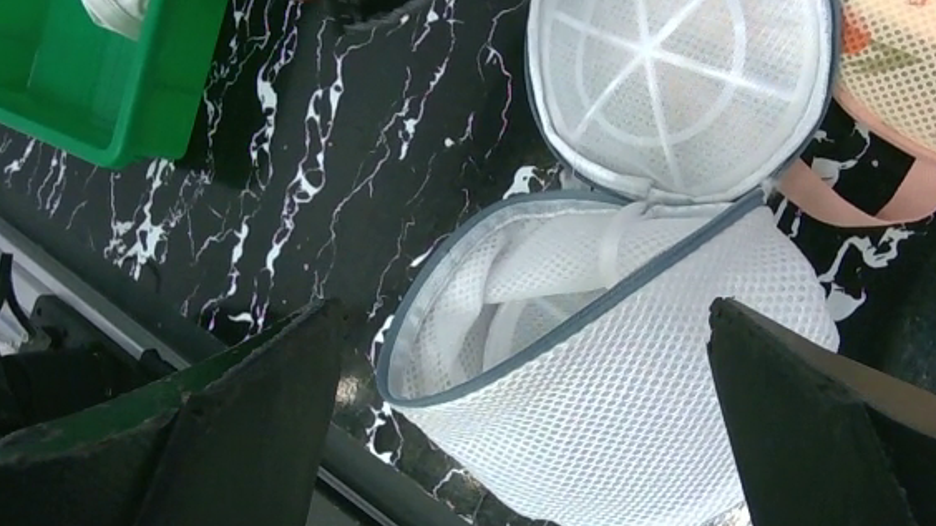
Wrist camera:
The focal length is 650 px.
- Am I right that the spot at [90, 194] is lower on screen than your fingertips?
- No.
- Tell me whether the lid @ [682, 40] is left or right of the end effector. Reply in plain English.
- Measured against the claw, the lid @ [682, 40] lies right.
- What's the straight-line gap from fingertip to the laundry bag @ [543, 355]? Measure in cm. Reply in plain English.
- Measured from the fingertips, the laundry bag @ [543, 355] is 9.7 cm away.
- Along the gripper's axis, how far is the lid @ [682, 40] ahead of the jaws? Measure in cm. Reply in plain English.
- The lid @ [682, 40] lies ahead of the gripper tips, along the gripper axis, by 17.5 cm.
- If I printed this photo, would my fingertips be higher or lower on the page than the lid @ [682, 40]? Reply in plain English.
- The fingertips are lower in the photo.
